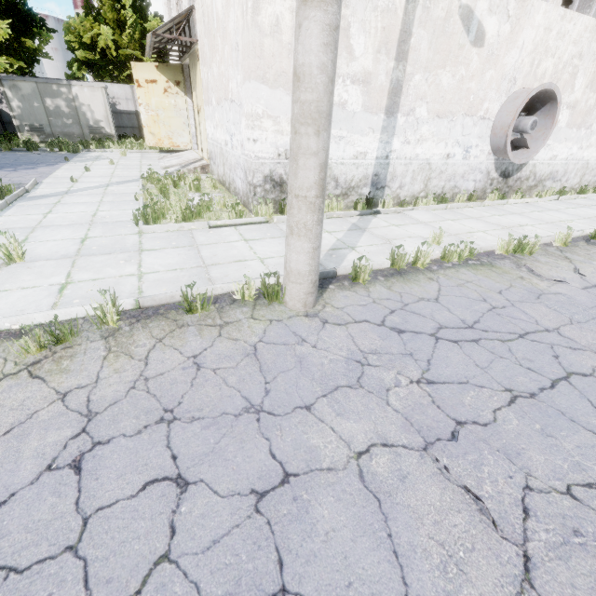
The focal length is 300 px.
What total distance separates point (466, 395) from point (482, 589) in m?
1.56

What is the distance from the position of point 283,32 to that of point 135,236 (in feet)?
17.2

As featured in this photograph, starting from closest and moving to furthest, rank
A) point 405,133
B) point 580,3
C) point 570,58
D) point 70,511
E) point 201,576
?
point 201,576 < point 70,511 < point 405,133 < point 570,58 < point 580,3

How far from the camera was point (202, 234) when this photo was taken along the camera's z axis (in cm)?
650

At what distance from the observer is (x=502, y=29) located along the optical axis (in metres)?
8.14

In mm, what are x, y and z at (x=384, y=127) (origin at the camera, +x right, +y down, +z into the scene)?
(2353, -4668, 8141)

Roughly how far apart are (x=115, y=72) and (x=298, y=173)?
2967 cm

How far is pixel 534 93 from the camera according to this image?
8.79m

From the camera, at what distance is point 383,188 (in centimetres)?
912

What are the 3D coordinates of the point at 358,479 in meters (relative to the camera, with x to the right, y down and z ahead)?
(0.45, 1.35, 2.23)

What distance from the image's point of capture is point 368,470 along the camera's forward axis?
7.49 ft

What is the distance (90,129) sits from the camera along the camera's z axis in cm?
2022

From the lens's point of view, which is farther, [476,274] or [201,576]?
[476,274]

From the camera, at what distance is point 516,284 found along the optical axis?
519 centimetres

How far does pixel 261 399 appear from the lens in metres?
2.80

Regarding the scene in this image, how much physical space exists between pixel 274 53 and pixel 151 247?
4840 millimetres

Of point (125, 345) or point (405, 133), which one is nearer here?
point (125, 345)

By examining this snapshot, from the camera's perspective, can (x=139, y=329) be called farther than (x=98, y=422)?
Yes

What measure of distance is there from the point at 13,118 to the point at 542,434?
28252mm

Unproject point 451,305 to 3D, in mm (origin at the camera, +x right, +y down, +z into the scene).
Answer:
(2289, 118, 4453)

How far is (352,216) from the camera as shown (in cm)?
833

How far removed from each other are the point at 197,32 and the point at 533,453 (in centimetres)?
1420

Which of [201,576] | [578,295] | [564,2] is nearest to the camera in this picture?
[201,576]
